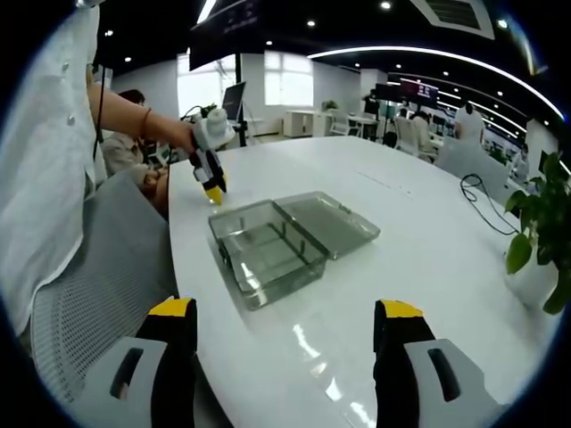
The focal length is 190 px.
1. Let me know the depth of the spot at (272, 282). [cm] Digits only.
18.9
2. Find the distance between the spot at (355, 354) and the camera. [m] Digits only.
0.153
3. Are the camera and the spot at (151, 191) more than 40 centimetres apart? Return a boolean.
True
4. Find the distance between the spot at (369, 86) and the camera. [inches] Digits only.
164.9
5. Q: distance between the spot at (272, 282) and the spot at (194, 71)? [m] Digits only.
5.119
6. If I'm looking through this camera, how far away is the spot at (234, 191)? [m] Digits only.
0.462
